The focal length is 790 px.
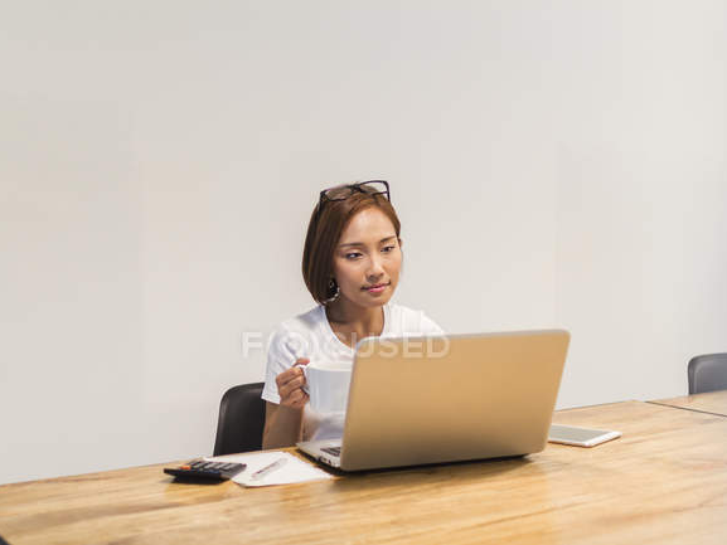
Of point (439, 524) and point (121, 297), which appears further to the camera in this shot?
point (121, 297)

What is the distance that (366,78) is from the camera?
3149 millimetres

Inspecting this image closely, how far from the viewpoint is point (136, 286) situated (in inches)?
106

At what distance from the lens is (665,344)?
4108 millimetres

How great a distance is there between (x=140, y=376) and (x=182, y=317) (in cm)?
25

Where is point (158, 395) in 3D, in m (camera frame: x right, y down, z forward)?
(-0.72, 0.43, 2.76)

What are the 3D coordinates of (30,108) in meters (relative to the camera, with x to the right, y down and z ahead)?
(-1.06, -0.52, 2.51)

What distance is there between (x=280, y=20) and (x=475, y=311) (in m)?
1.46

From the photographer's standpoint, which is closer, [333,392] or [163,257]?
[333,392]

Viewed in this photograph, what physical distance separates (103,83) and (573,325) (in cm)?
237

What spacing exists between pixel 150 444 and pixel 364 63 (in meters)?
1.66

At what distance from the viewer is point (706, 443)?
1.61 metres

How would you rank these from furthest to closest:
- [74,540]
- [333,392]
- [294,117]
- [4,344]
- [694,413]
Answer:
[294,117]
[4,344]
[694,413]
[333,392]
[74,540]

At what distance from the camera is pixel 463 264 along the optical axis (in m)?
3.43

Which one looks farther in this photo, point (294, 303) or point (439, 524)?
point (294, 303)

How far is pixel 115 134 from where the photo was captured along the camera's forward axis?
8.68 feet

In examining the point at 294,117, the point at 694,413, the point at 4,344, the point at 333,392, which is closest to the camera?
the point at 333,392

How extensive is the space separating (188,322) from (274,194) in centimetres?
57

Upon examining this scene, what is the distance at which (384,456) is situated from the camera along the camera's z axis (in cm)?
135

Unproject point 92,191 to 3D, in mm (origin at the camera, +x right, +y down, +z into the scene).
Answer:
(-899, -268, 2616)

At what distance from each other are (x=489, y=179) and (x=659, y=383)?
1489 mm

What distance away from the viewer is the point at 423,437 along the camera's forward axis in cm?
135

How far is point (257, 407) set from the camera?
6.68 feet
